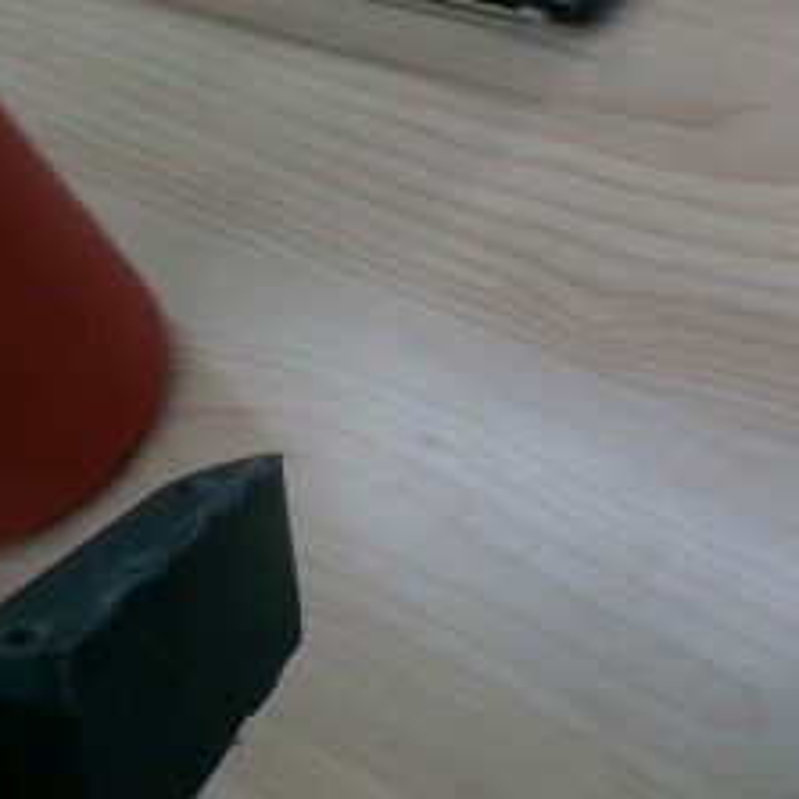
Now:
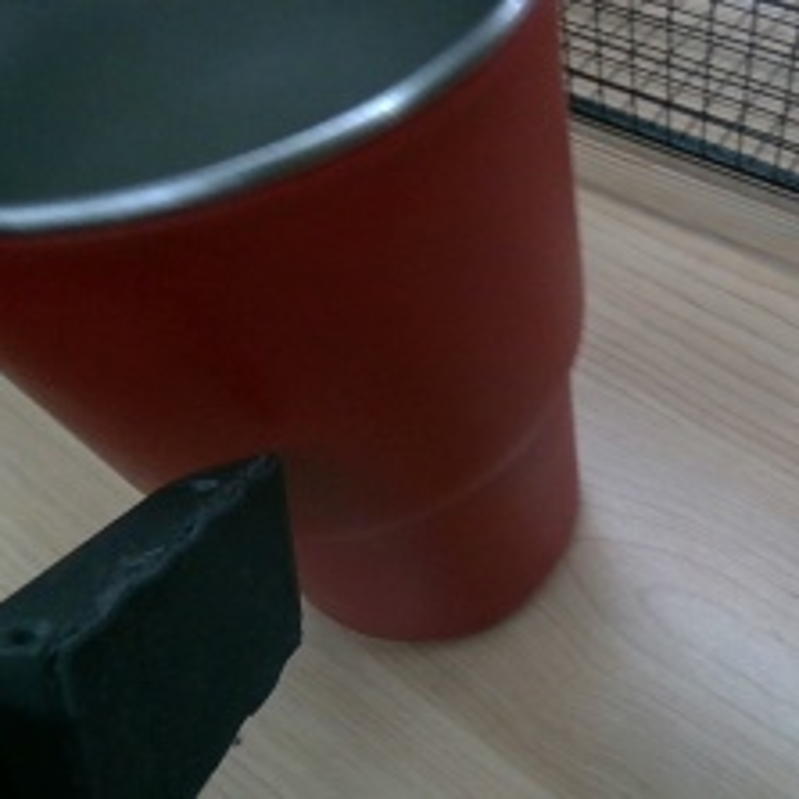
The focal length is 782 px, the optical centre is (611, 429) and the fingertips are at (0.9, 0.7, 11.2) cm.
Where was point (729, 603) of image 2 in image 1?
[348, 461]
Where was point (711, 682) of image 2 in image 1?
[319, 554]
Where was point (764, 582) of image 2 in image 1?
[393, 431]
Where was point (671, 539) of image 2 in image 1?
[287, 398]
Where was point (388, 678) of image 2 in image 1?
out of view
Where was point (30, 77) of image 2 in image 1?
out of view
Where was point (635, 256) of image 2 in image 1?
[280, 93]
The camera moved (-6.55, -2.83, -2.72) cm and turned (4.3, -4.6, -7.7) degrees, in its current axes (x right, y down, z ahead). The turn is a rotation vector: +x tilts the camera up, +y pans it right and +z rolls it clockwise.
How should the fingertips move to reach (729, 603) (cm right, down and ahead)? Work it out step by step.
Same point in image 1: (348, 461)
Lens distortion: small
Without the rotation = (348, 461) rotated by (-4.3, 4.6, 7.7) degrees = (409, 488)
Shift in x = 409 − 729 = -320 px
Pixels from centre = 409 − 611 = -202 px
Depth = (focal length × move right − pixels from centre × move ahead) / shift = (782 × (-6.55) − (-202) × (-2.72)) / (-320) = (-5122.1 − 549.44) / (-320) = -5671.54 / (-320) = 17.7 cm
Right of the camera = (x − centre x) × depth / focal length = (729 − 611) × 17.7 / 782 = 2.7 cm
Down from the camera = (y − centre y) × depth / focal length = (603 − 429) × 17.7 / 782 = 3.9 cm
From the fingertips = (right, down, depth) − fingertips = (2.7, 3.9, 17.7) − (0.9, 0.7, 11.2) = (1.8, 3.2, 6.5) cm
Is that point where the fingertips would close? no
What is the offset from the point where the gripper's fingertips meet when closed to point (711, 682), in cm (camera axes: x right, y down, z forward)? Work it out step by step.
Same point in image 1: (319, 554)
Lens distortion: small
Without the rotation = (319, 554) rotated by (-4.3, 4.6, 7.7) degrees = (368, 575)
Shift in x = 368 − 711 = -343 px
Pixels from centre = 368 − 611 = -243 px
Depth = (focal length × move right − pixels from centre × move ahead) / shift = (782 × (-6.55) − (-243) × (-2.72)) / (-343) = (-5122.1 − 660.96) / (-343) = -5783.06 / (-343) = 16.9 cm
Right of the camera = (x − centre x) × depth / focal length = (711 − 611) × 16.9 / 782 = 2.2 cm
Down from the camera = (y − centre y) × depth / focal length = (682 − 429) × 16.9 / 782 = 5.5 cm
From the fingertips = (right, down, depth) − fingertips = (2.2, 5.5, 16.9) − (0.9, 0.7, 11.2) = (1.3, 4.8, 5.7) cm
Is that point where the fingertips would close? no
